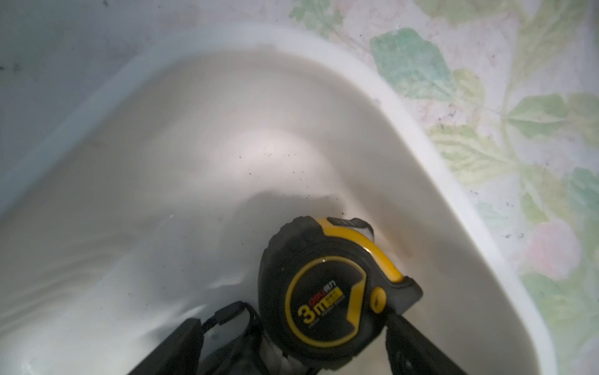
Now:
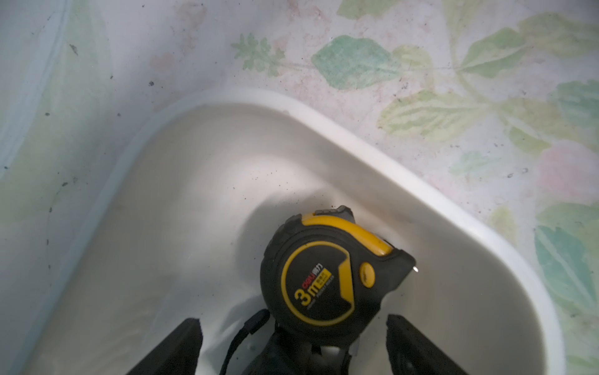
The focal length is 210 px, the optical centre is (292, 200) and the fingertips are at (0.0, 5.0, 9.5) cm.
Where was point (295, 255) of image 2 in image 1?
[309, 267]
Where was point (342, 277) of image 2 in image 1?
[353, 299]
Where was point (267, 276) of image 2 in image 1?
[271, 284]
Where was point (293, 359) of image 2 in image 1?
[265, 365]
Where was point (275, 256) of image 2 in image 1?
[285, 263]
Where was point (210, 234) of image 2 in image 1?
[196, 200]
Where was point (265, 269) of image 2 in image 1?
[270, 276]
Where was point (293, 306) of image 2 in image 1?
[293, 323]
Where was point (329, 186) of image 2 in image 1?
[348, 192]
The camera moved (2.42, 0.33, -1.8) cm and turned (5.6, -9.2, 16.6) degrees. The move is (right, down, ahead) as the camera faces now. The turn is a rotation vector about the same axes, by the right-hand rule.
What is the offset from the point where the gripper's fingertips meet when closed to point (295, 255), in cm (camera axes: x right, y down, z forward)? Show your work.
In image 1: (309, 267)
Lens distortion: small
With the camera's turn undone = (309, 267) rotated by (-5.6, 9.2, -16.6) degrees = (368, 280)
Disparity in x = 368 - 295 = 73 px
Pixels from centre = 368 - 292 = 76 px
Depth = (focal length * move right - pixels from centre * move ahead) / disparity = (210 * 2.42 - 76 * (-1.8)) / 73 = (508.2 - (-136.8)) / 73 = 645 / 73 = 8.8 cm
Right of the camera = (x - centre x) * depth / focal length = (295 - 292) * 8.8 / 210 = 0.1 cm
Down from the camera = (y - centre y) * depth / focal length = (255 - 200) * 8.8 / 210 = 2.3 cm
From the fingertips = (right, down, depth) - fingertips = (0.1, 2.3, 8.8) - (0.0, 5.0, 9.5) = (0.1, -2.7, -0.7) cm
Would closing now pinch that exact spot? no
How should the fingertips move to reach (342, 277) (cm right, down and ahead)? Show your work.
In image 1: (353, 299)
Lens distortion: small
With the camera's turn undone = (353, 299) rotated by (-5.6, 9.2, -16.6) degrees = (429, 304)
Disparity in x = 429 - 342 = 87 px
Pixels from centre = 429 - 292 = 137 px
Depth = (focal length * move right - pixels from centre * move ahead) / disparity = (210 * 2.42 - 137 * (-1.8)) / 87 = (508.2 - (-246.6)) / 87 = 754.8 / 87 = 8.7 cm
Right of the camera: about 2.1 cm
Down from the camera: about 3.0 cm
From the fingertips = (right, down, depth) - fingertips = (2.1, 3.0, 8.7) - (0.0, 5.0, 9.5) = (2.1, -2.0, -0.8) cm
Would closing now pinch that exact spot? no
